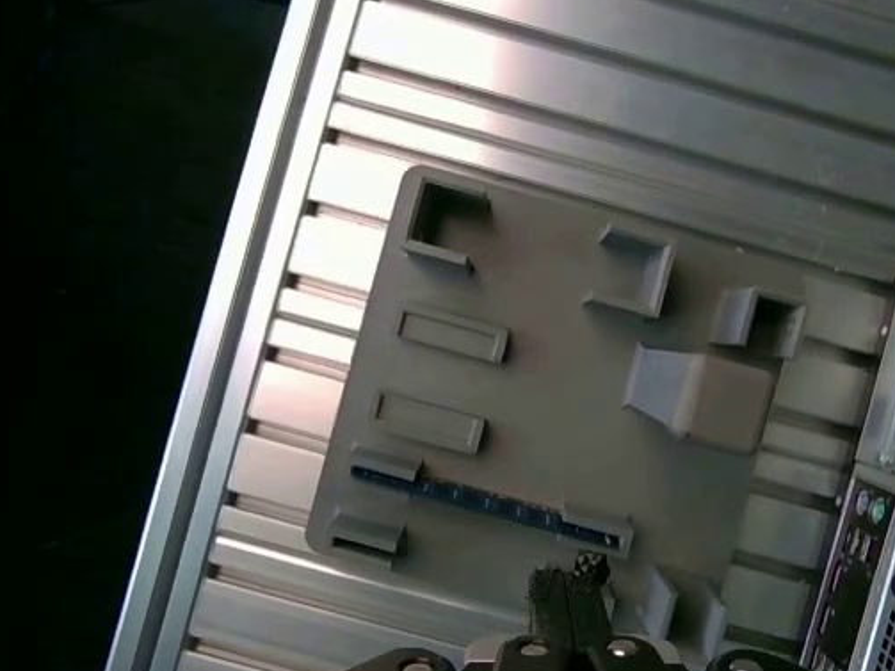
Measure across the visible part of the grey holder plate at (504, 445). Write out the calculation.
True size ≈ 21.2 cm
Opposite edges: (505, 605), (613, 210)
Size in the image = √((613 − 505)² + (605 − 210)²) = 409 px
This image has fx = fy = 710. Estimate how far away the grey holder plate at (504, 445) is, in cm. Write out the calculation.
Depth = focal length × true size / size in the image = 710 × 21.2 / 409 = 36.8 cm
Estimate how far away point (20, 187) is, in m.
1.175
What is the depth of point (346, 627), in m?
0.369
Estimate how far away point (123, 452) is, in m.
1.179
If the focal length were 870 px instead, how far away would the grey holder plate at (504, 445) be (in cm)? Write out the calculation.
Depth = focal length × true size / size in the image = 870 × 21.2 / 409 = 45.1 cm
